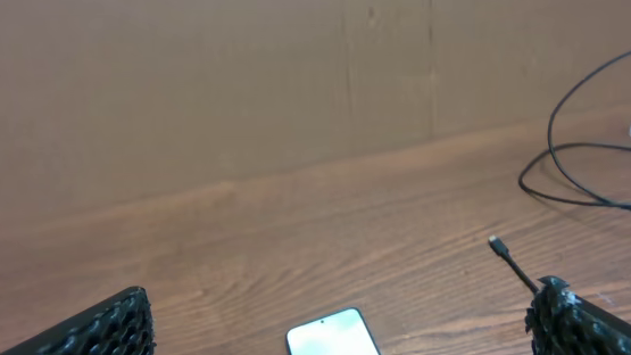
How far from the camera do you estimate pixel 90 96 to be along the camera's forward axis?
56.7cm

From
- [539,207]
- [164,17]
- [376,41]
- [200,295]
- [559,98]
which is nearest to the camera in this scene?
[200,295]

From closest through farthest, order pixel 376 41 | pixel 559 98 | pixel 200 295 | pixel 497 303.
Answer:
pixel 497 303
pixel 200 295
pixel 376 41
pixel 559 98

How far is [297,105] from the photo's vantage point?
61.7 cm

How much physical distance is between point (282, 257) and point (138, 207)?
0.301m

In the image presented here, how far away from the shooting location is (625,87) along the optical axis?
0.693m

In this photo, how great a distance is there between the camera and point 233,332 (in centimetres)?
37.1

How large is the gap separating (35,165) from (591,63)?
0.979 meters

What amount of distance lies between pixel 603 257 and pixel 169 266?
0.501 m

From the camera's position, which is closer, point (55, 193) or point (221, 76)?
point (221, 76)

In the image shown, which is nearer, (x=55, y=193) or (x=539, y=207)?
(x=539, y=207)

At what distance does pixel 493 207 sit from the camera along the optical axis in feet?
1.570

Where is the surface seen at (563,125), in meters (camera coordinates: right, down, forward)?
(0.455, -0.095, 0.654)

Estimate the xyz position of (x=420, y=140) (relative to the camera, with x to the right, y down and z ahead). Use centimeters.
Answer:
(19.4, -6.9, 67.7)

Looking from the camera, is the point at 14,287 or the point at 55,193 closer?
the point at 14,287

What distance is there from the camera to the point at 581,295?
343 mm

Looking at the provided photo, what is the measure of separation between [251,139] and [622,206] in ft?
1.754

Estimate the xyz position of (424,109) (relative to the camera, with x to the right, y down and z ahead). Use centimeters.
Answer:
(19.6, -12.1, 65.3)

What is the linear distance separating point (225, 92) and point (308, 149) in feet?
0.550

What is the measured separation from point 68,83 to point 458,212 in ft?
1.931

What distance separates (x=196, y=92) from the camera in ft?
1.923

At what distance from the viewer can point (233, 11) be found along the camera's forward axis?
21.50 inches

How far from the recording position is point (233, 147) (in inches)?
24.88
